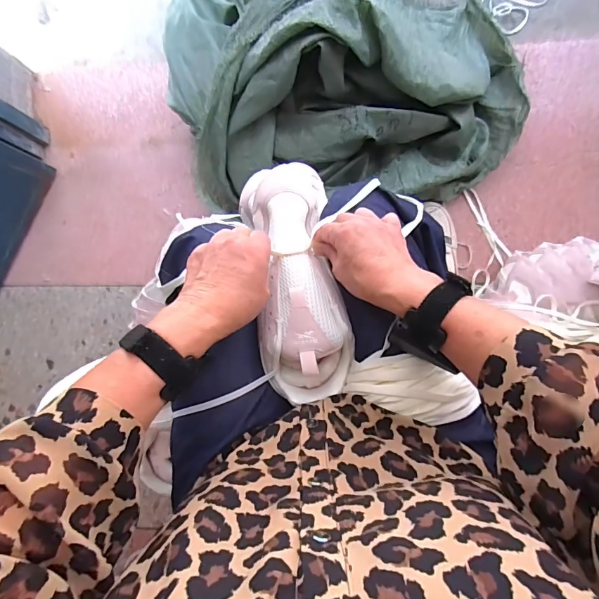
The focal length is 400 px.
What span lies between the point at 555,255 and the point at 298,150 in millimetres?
499

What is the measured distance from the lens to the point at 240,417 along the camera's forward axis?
0.402 metres

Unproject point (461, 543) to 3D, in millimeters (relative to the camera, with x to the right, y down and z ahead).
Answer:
(83, 125, 204)

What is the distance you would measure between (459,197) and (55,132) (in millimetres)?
930

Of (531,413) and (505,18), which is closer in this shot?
(531,413)

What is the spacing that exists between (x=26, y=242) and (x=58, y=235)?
7.5cm

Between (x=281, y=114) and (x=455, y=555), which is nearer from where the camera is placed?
(x=455, y=555)

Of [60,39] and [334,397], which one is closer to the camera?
[334,397]

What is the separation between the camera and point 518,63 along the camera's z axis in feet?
2.565

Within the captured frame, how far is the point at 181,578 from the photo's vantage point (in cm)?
20.2

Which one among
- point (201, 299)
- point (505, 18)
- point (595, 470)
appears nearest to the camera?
point (595, 470)

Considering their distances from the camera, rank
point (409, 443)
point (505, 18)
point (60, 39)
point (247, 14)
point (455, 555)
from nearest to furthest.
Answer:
point (455, 555)
point (409, 443)
point (247, 14)
point (505, 18)
point (60, 39)

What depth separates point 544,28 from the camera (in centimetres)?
85.7

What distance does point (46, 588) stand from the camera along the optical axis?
0.206 m

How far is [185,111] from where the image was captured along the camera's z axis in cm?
75.1

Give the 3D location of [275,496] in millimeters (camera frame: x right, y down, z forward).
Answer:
(-18, 148, 301)

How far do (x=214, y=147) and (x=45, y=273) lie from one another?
518mm

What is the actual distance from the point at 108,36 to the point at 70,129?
24.4 cm

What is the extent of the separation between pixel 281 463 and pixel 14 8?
1318 millimetres

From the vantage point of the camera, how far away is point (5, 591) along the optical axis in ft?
0.630

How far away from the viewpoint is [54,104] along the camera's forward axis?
934mm

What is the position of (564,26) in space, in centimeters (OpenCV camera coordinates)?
(56.7, -58.6, 85.6)

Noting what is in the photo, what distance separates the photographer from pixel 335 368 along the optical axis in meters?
0.443
